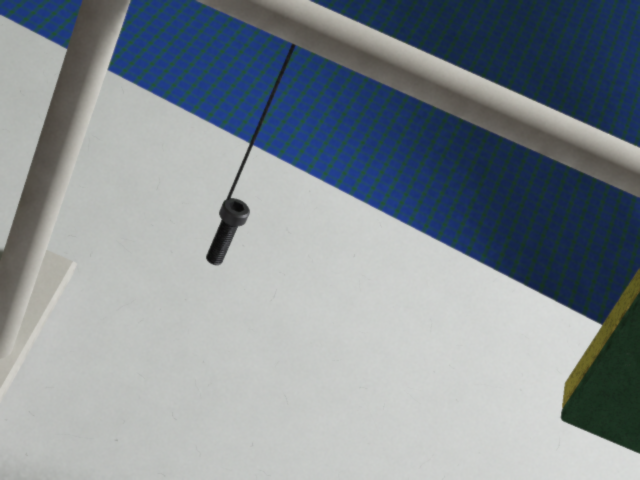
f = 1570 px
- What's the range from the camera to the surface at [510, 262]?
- About 2.4 meters
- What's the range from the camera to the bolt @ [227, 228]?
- About 0.7 meters
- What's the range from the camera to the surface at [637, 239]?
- About 2.5 meters
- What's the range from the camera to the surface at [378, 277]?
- About 0.9 meters
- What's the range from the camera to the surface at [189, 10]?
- About 2.6 meters
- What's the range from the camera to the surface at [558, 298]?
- About 2.3 meters
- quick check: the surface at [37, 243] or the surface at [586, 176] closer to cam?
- The surface at [37, 243]
